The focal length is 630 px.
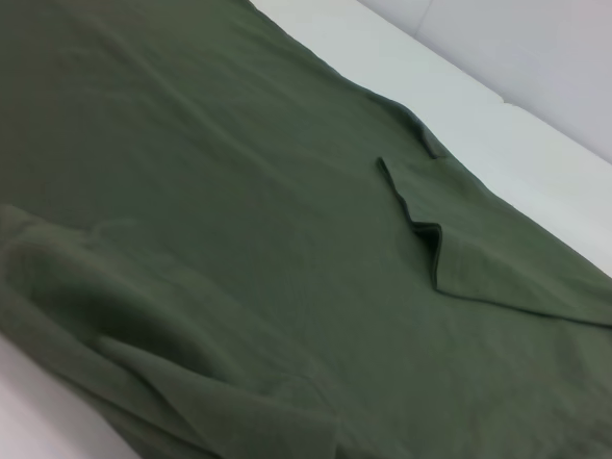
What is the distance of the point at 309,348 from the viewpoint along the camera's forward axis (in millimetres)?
315

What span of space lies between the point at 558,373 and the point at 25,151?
0.34 meters

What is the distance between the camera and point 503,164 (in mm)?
679

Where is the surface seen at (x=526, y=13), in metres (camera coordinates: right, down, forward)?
(0.311, -0.307, 0.905)

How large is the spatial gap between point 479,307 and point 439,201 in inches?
5.04

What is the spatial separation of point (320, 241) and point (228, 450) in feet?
0.58

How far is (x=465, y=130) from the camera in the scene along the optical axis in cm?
72.9

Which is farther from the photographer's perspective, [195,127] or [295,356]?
[195,127]

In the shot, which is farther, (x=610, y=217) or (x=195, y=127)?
(x=610, y=217)

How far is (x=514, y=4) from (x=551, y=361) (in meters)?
0.68

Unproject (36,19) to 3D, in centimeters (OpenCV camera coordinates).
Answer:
(-21.4, -16.8, 50.8)

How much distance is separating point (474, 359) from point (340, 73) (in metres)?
0.44

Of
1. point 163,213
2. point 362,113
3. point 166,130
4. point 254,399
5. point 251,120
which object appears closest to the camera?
point 254,399

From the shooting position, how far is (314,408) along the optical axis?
0.928 feet

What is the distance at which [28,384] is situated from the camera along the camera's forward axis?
247 millimetres

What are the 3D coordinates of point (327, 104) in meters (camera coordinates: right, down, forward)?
(0.020, -0.120, 0.609)

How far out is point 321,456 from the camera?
25.9 centimetres

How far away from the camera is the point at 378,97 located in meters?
0.66

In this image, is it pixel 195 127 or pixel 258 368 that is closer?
pixel 258 368

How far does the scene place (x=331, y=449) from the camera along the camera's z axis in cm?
26.3

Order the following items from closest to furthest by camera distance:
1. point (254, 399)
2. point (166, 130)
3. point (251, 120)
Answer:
point (254, 399) < point (166, 130) < point (251, 120)

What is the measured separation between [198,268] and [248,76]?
11.99 inches

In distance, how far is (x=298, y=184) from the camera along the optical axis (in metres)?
0.45
